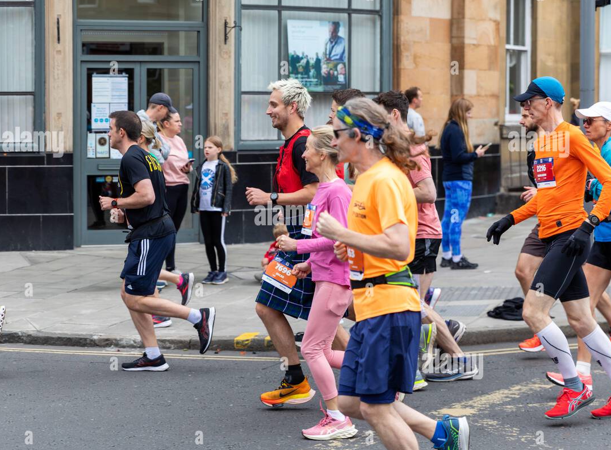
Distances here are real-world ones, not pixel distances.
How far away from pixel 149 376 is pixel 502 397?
253 cm

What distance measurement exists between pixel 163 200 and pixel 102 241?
668 centimetres

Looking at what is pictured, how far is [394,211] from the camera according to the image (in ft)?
14.4

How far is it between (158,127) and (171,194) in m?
0.77

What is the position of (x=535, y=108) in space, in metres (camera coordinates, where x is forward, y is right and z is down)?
(6.37, 1.41, -0.71)

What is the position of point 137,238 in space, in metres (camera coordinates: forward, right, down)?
(7.59, -1.24, 0.10)

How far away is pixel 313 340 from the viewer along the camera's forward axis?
6.00 meters

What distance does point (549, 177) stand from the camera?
6.42 metres

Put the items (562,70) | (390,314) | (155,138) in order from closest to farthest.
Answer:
1. (390,314)
2. (155,138)
3. (562,70)

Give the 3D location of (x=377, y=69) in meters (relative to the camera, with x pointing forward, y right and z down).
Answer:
(15.56, 1.09, -2.33)

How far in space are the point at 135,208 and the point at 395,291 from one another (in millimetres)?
3418

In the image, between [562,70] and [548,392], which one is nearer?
[548,392]

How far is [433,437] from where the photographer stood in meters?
4.68

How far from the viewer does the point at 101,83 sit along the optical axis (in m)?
14.0

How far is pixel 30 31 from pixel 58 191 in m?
2.15

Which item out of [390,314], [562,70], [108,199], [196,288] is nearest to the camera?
[390,314]

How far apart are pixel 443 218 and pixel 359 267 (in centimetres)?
789

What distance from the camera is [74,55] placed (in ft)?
45.5

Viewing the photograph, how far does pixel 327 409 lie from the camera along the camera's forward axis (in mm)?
6017

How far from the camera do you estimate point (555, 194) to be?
21.0 feet

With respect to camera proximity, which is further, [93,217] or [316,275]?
[93,217]

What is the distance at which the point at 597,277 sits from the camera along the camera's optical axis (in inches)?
296

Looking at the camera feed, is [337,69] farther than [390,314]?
Yes
